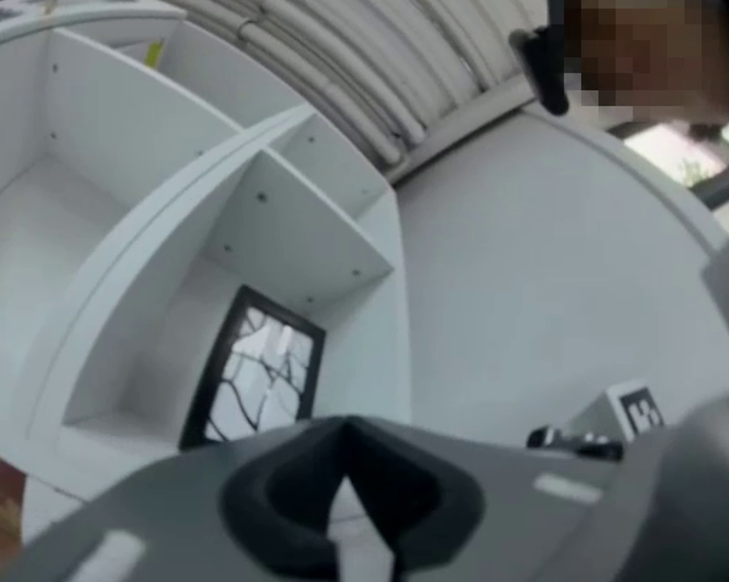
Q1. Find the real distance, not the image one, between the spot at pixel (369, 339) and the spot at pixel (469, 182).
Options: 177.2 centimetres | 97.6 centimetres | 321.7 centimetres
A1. 97.6 centimetres

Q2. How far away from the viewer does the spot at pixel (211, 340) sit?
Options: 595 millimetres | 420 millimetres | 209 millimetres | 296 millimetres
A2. 296 millimetres

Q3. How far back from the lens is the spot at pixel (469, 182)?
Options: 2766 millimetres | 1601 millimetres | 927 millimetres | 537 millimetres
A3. 927 millimetres

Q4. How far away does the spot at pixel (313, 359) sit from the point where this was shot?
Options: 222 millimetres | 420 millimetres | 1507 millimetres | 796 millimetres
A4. 222 millimetres

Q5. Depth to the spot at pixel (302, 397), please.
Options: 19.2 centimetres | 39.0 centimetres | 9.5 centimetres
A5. 19.2 centimetres

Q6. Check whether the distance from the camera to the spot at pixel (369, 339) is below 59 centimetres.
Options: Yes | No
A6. Yes

